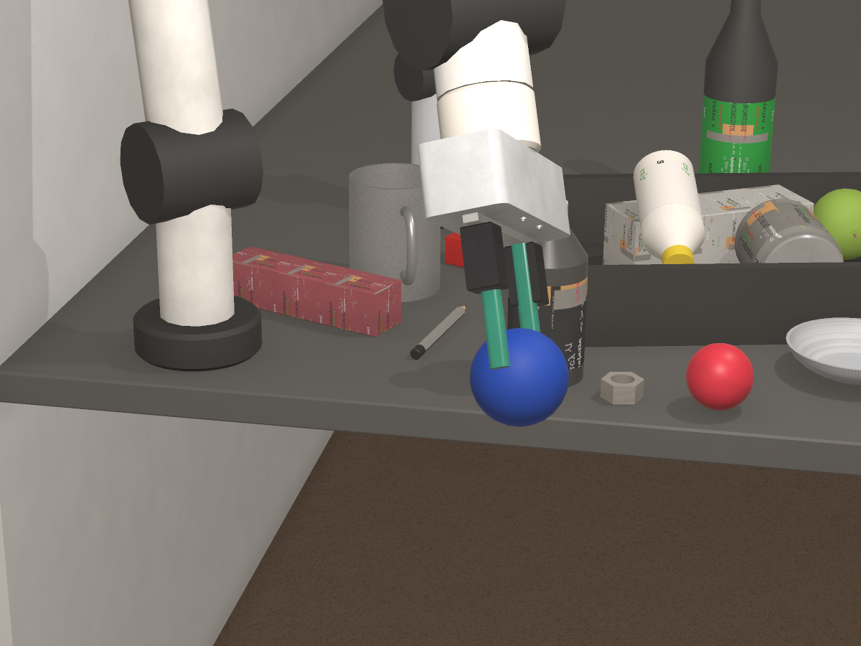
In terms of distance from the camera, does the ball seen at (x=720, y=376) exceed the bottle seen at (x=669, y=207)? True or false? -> False.
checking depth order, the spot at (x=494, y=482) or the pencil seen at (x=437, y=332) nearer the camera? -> The pencil seen at (x=437, y=332).
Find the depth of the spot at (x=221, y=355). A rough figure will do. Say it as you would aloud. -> One hundred sixty-one centimetres.
